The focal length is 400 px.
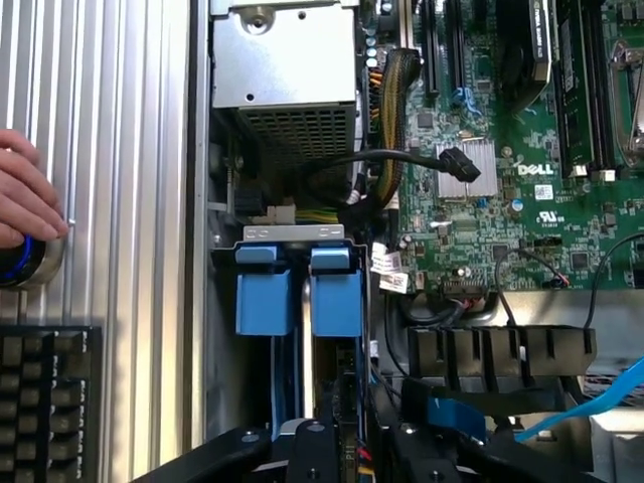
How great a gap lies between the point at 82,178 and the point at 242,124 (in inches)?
9.68

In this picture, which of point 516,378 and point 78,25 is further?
point 78,25

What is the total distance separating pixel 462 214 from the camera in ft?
1.006

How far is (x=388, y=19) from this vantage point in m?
0.321

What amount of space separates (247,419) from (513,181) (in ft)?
0.842

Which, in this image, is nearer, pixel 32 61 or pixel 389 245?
pixel 389 245

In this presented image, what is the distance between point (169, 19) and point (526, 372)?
0.412 m

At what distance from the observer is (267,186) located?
0.231m

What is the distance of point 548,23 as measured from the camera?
24.5cm

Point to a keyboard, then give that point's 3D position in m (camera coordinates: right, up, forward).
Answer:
(45, 403), at (-0.211, -0.120, 0.300)

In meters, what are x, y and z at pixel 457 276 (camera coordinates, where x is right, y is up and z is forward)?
(0.103, -0.023, 0.300)

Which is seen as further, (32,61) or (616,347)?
(32,61)

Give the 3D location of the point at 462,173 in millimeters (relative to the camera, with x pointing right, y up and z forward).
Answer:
(84, 43, 236)

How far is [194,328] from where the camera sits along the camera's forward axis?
0.522 feet

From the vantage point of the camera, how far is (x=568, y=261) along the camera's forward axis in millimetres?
299

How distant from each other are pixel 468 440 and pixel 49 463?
0.337 m

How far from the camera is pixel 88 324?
341mm

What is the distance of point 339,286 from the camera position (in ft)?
0.559
